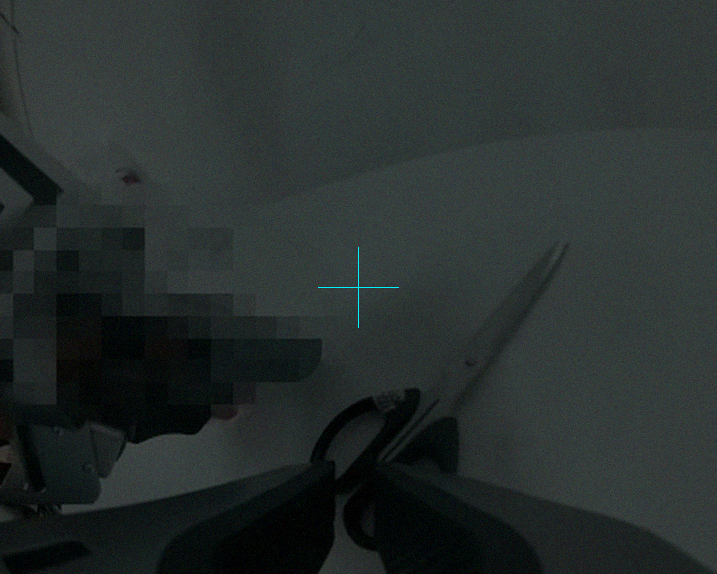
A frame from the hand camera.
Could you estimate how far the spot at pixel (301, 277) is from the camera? Close to 0.251 m.
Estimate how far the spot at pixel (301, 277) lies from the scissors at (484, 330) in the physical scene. ~0.169 m
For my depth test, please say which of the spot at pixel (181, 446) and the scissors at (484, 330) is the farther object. Probably the spot at pixel (181, 446).
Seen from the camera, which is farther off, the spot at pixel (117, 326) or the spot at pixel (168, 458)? The spot at pixel (168, 458), I'd say.
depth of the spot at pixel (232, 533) Maybe 0.047 m.
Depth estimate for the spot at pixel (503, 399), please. Approximately 0.101 m.
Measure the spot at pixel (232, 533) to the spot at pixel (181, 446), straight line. It's about 0.179 m.
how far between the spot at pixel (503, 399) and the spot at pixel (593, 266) Roughly 0.082 m.
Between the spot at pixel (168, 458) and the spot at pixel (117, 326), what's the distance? That's roughly 0.166 m.
